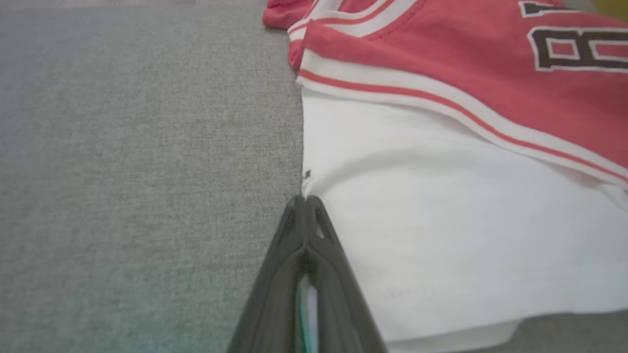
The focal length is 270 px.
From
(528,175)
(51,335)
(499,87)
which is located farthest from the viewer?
(499,87)

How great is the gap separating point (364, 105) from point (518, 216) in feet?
0.262

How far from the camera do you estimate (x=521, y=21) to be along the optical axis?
0.502ft

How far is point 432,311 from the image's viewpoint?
83mm

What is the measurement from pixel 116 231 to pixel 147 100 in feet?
0.218

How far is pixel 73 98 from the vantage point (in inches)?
4.58

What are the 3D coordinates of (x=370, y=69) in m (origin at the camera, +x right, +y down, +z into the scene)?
(0.028, -0.054, 0.136)

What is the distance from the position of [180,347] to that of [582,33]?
0.785ft

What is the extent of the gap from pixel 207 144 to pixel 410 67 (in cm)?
10.5

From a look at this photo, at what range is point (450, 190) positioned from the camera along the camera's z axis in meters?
0.108

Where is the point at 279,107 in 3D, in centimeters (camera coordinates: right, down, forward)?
(-1.7, -3.3, 12.7)

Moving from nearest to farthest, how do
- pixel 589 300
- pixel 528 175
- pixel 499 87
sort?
1. pixel 589 300
2. pixel 528 175
3. pixel 499 87

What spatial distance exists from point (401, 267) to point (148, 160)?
102 mm

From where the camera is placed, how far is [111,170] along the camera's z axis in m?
0.096

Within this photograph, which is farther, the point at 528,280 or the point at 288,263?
the point at 528,280

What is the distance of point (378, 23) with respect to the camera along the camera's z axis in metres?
0.158

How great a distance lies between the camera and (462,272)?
9.1 cm

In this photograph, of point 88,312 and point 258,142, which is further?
point 258,142

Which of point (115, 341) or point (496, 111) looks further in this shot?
point (496, 111)

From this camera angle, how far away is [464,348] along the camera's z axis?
0.080 meters

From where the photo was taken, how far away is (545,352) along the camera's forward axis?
0.081 metres

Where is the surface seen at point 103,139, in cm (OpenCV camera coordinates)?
(-8.7, -1.5, 10.4)

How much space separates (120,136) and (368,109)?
0.363 ft
